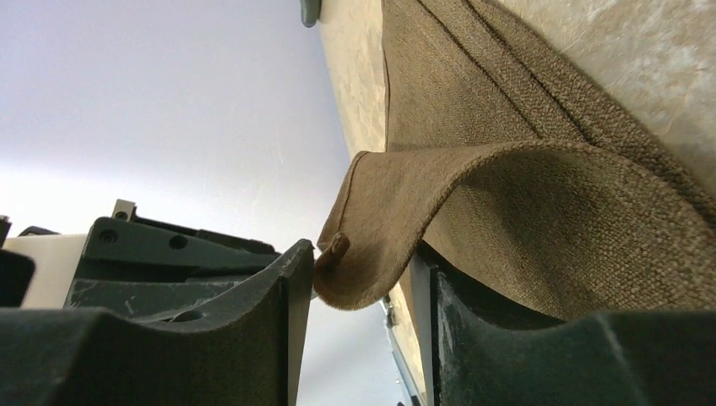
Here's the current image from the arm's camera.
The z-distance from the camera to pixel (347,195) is 18.5 cm.
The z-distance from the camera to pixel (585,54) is 8.3 cm.
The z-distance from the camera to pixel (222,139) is 63.2 cm.
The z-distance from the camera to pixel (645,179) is 7.2 cm.
